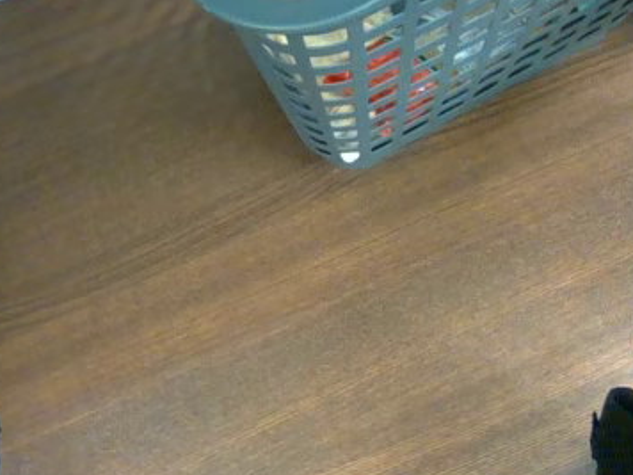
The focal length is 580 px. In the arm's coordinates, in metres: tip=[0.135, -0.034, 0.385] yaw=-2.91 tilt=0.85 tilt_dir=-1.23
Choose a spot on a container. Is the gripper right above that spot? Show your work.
Container: at (383, 56)
Going straight down, the gripper lands at: (379, 450)
Gap right in the picture ≈ 0.017 m
Gap up in the picture ≈ 0.227 m
Picture right, in the arm's axes = (cos(yaw), sin(yaw)) = (cos(-2.91), sin(-2.91)) = (-0.973, -0.230)
Picture up, in the arm's axes = (-sin(yaw), cos(yaw)) = (0.230, -0.973)
Move = gap right × picture right + gap up × picture up = 0.017 × (-0.973, -0.230) + 0.227 × (0.230, -0.973) = (0.036, -0.225) m
Target = tip + move = (0.135, -0.034) + (0.036, -0.225) = (0.171, -0.259) m
Distance to move = √(0.036² + (-0.225)²) = 0.228 m
Lined up (within 0.02 m)? 0.228 ≥ 0.02, so no
